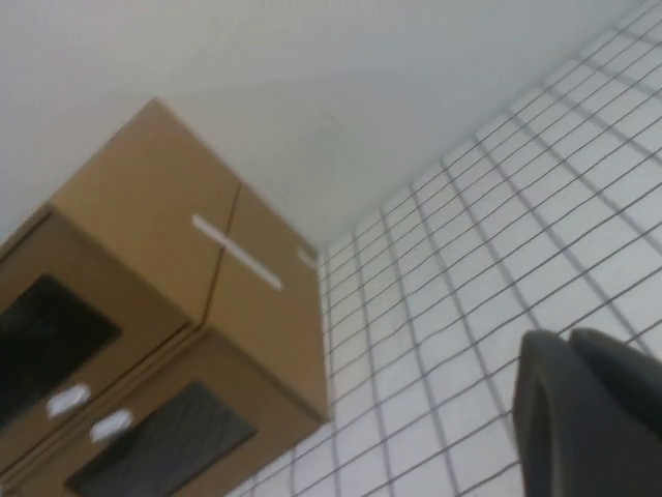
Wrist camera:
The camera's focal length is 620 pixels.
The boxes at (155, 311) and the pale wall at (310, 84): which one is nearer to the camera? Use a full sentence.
Comparing the boxes at (155, 311) with the pale wall at (310, 84), the nearer to the camera is the boxes.
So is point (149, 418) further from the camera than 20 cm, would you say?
Yes
